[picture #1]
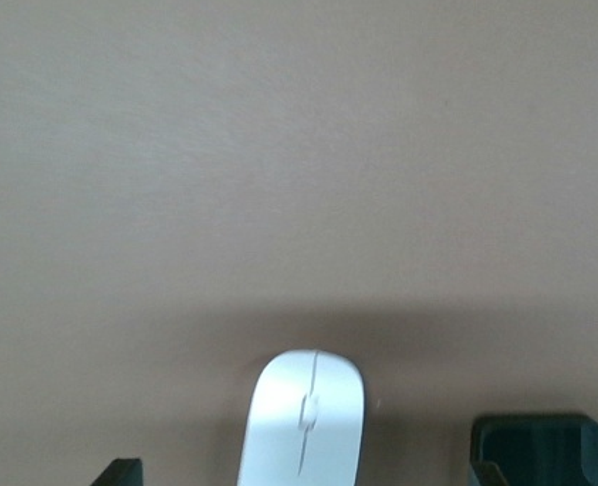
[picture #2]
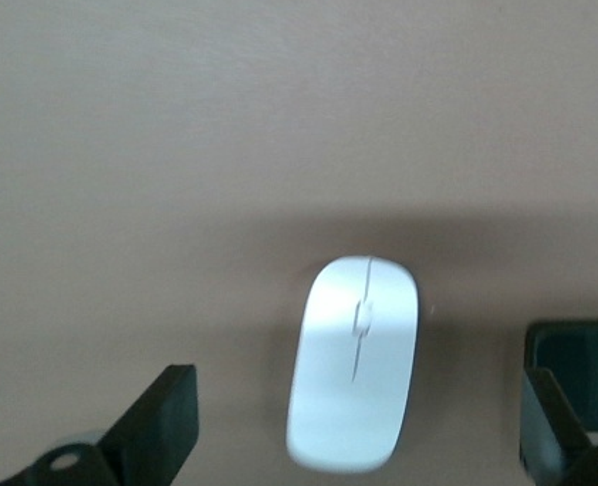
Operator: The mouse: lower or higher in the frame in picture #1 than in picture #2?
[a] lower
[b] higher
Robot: [a] lower
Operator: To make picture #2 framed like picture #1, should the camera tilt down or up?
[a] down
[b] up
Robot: [b] up
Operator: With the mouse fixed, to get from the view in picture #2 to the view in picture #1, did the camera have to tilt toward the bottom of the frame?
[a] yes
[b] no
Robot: [b] no
